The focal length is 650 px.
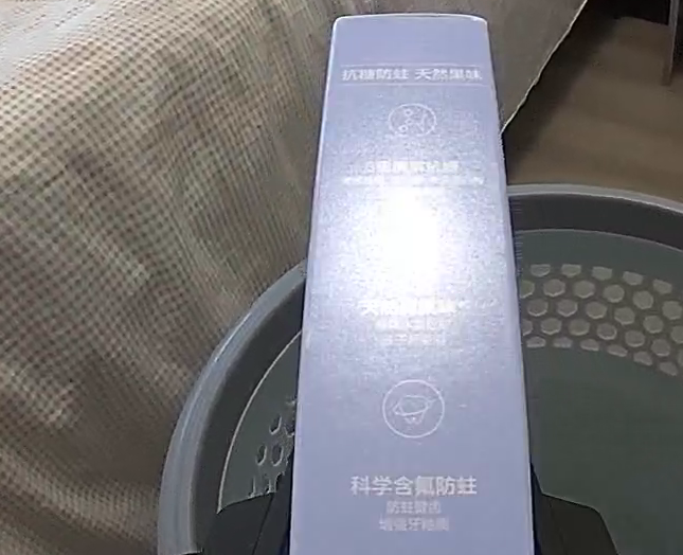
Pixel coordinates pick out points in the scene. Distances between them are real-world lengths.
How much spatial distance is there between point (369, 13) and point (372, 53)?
0.463 metres

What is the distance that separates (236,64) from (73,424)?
0.260 meters

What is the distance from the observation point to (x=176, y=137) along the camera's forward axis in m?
0.407

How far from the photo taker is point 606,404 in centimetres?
31.5

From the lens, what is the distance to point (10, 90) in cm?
33.7

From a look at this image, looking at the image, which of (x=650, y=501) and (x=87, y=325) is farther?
(x=87, y=325)

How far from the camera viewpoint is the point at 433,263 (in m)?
0.096

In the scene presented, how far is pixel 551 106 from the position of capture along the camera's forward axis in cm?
118.7

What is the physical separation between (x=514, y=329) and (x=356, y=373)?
23 mm

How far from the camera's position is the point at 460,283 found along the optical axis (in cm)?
9.3

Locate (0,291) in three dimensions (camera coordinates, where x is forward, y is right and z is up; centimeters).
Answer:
(31.9, -18.5, -0.6)

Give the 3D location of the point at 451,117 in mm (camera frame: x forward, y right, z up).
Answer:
(110, 19, 28)

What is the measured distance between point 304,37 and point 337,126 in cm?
40.5

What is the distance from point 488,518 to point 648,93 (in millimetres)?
1350

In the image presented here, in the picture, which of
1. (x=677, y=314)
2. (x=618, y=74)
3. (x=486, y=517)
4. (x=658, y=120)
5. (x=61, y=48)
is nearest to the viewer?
(x=486, y=517)

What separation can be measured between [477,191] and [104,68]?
0.330 m

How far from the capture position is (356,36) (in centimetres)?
12.4

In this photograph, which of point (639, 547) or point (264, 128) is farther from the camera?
point (264, 128)

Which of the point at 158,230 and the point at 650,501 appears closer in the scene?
the point at 650,501

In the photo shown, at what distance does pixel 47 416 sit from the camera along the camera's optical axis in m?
0.357

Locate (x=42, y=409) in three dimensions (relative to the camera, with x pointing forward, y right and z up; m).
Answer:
(0.354, -0.179, -0.076)

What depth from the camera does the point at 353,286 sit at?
0.095m

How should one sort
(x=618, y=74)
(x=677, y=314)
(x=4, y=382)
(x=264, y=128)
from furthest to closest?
(x=618, y=74)
(x=264, y=128)
(x=4, y=382)
(x=677, y=314)
